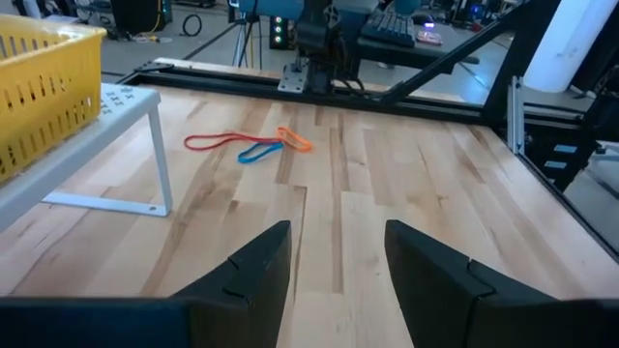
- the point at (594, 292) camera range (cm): 31.7
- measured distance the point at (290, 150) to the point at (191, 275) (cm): 24.8
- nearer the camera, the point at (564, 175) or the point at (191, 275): point at (191, 275)
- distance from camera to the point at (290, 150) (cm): 48.0
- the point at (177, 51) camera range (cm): 357.6
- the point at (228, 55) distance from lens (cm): 358.1
